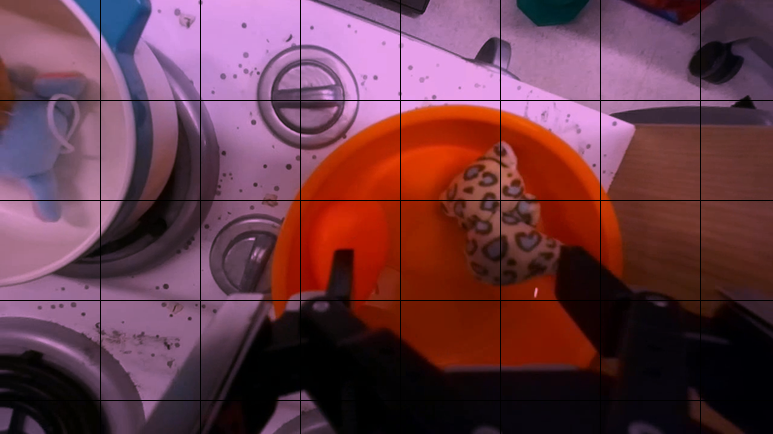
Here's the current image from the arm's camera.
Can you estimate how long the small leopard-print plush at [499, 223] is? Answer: Roughly 6.1 centimeters at its longest.
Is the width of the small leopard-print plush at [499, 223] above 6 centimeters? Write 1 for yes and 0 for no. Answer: 0
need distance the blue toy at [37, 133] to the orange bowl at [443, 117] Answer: ~18.0 centimeters
